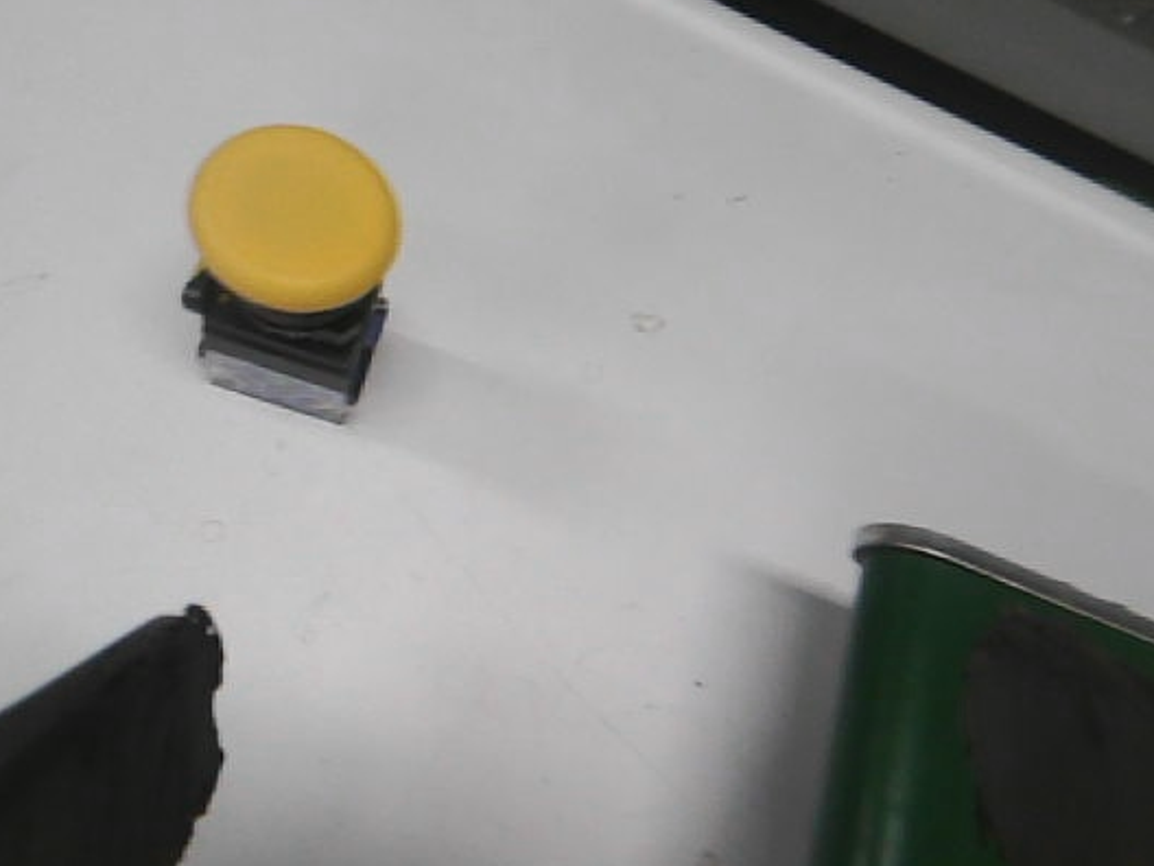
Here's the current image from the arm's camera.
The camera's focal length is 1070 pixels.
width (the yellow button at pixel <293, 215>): 3.7 cm
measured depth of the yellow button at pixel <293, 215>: 19.9 cm
